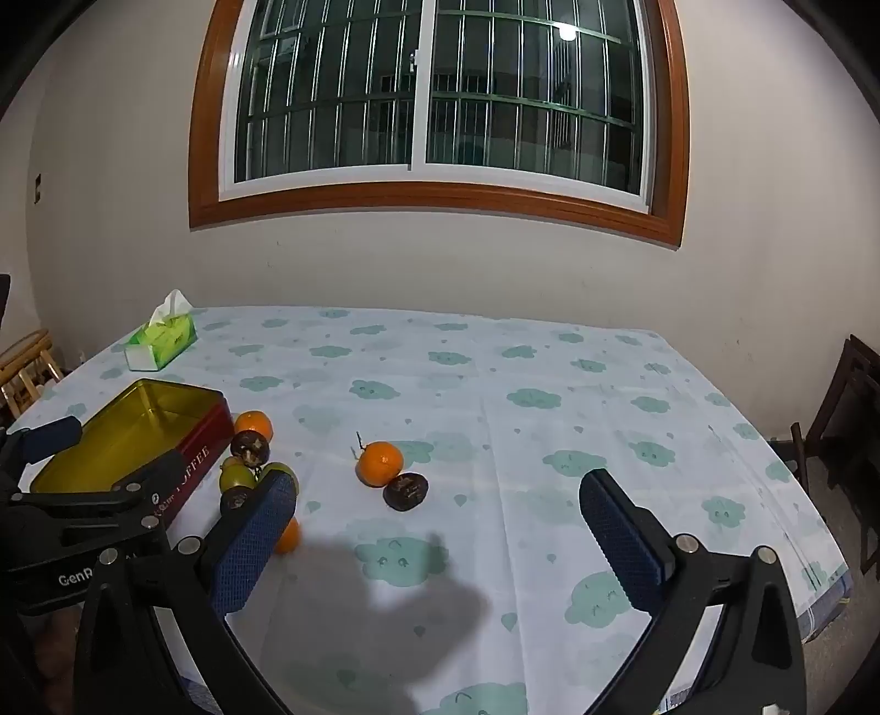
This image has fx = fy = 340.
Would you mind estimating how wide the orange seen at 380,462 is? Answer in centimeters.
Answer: 3.4 centimeters
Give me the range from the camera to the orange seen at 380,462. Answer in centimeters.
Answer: 27.3 centimeters
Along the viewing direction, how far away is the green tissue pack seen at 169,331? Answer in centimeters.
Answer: 46.6 centimeters
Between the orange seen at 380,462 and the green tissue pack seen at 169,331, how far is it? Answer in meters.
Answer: 0.500 meters
